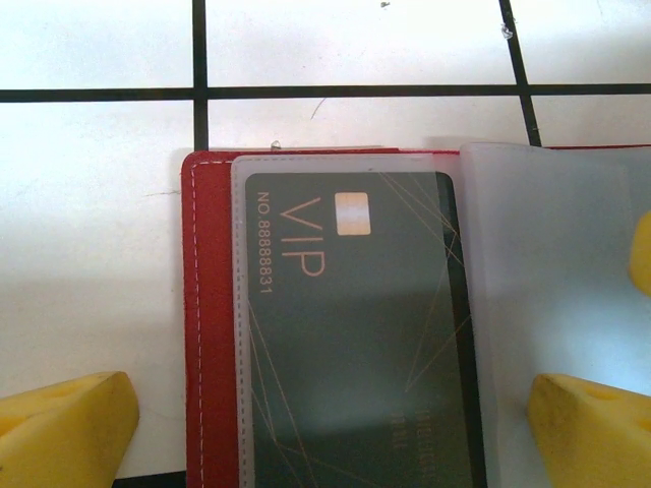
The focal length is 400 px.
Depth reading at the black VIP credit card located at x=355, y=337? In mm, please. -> 97
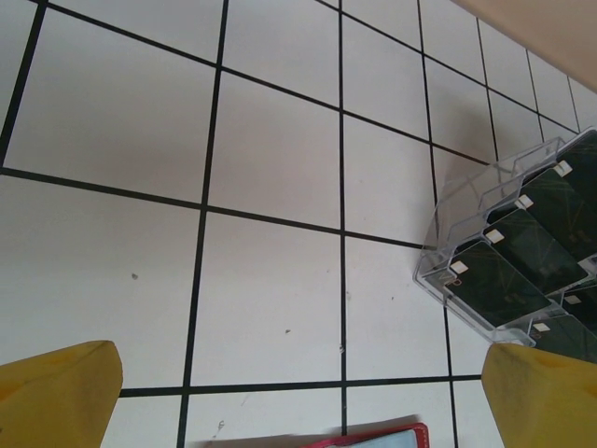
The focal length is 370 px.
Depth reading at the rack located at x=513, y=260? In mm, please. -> 273
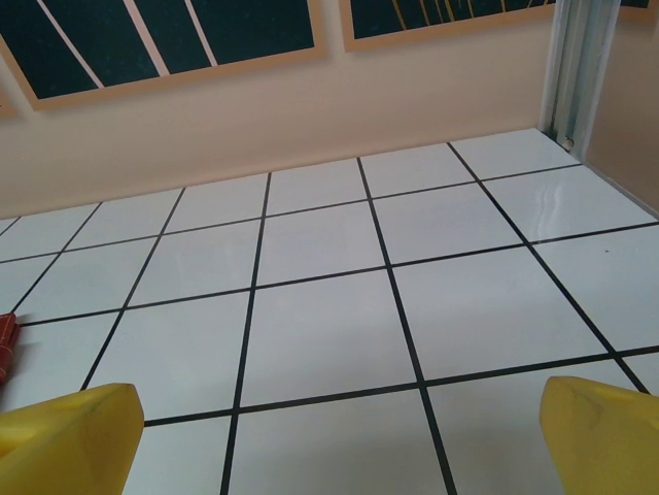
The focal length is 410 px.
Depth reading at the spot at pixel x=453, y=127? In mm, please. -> 479
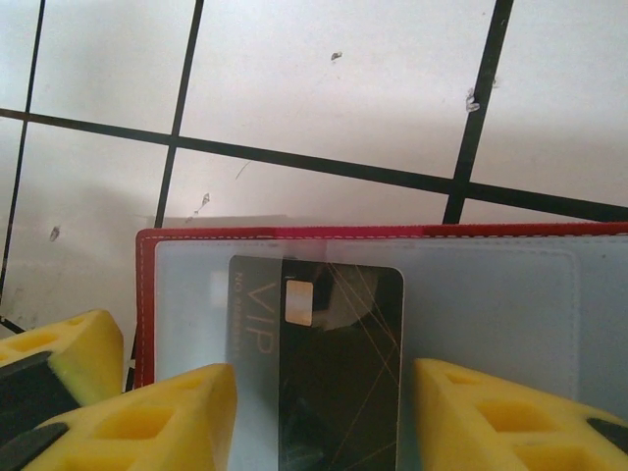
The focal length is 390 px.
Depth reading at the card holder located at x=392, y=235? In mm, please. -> 98
